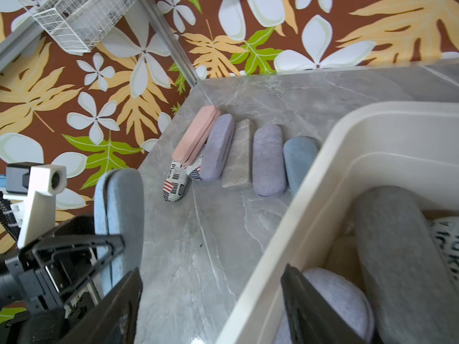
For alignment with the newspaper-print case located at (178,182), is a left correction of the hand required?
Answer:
Yes.
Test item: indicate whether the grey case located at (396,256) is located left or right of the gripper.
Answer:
Right.
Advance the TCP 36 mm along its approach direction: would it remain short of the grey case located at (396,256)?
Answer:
Yes.
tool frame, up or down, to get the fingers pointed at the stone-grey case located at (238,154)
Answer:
Down.
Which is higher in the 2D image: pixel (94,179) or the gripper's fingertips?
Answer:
Pixel (94,179).
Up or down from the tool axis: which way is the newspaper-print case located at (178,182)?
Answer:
Down.
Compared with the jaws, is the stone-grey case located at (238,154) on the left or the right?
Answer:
Right.
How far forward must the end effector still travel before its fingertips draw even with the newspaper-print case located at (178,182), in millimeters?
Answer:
About 367 mm.
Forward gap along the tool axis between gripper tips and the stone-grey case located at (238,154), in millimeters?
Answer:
About 333 mm.
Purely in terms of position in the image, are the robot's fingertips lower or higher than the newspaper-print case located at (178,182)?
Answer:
Lower.
